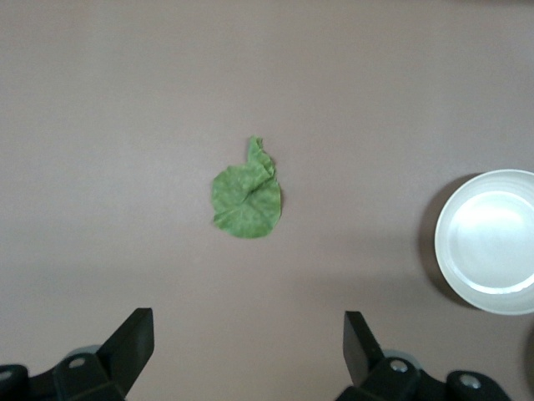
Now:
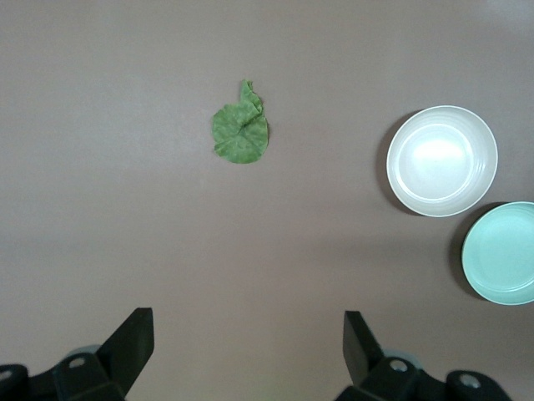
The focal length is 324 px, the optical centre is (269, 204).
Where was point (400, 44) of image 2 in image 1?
[445, 96]
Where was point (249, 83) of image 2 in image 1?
[258, 140]
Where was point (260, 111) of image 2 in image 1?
[272, 174]
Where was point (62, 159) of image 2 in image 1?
[27, 228]
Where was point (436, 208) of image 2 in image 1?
[500, 301]
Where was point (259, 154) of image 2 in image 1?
[270, 228]
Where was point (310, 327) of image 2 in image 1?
out of view
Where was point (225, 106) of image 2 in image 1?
[229, 168]
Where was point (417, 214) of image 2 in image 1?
[474, 307]
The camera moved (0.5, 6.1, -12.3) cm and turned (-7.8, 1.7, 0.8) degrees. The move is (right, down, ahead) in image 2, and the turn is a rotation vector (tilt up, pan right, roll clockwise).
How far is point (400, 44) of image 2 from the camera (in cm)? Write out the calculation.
Same point in image 1: (445, 96)
Lens distortion: small
Corrected for the turn = (445, 96) rotated by (7.8, -1.7, -0.8) degrees = (440, 44)
Shift in x = 440 − 400 = 40 px
Pixels from centre = 440 − 269 = 171 px
Depth = (focal length × move right − pixels from centre × move ahead) / shift = (324 × 0.5 − 171 × (-12.3)) / 40 = (162 − (-2103.3)) / 40 = 2265.3 / 40 = 56.6 cm
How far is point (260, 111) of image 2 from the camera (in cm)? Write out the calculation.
Same point in image 1: (272, 174)
Lens distortion: small
Corrected for the turn = (272, 174) rotated by (7.8, -1.7, -0.8) degrees = (262, 129)
Shift in y = 129 − 111 = 18 px
Pixels from centre = 129 − 204 = -75 px
Depth = (focal length × move down − pixels from centre × move ahead) / shift = (324 × 6.1 − (-75) × (-12.3)) / 18 = (1976.4 − 922.5) / 18 = 1053.9 / 18 = 58.6 cm
